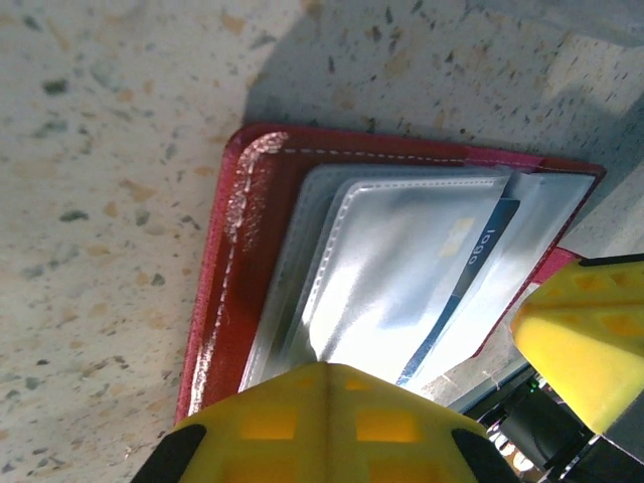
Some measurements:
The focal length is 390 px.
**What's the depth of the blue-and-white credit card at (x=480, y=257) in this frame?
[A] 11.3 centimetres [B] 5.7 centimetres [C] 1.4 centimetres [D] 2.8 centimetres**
[A] 11.3 centimetres

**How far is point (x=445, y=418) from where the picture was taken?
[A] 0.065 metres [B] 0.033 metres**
[A] 0.065 metres

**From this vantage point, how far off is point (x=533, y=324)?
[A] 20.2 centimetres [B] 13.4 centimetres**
[B] 13.4 centimetres

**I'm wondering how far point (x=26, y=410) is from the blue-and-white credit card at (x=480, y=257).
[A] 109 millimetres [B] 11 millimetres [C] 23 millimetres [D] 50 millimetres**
[A] 109 millimetres

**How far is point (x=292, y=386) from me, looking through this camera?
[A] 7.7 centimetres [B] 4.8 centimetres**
[A] 7.7 centimetres

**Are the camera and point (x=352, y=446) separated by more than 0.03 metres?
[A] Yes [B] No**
[A] Yes

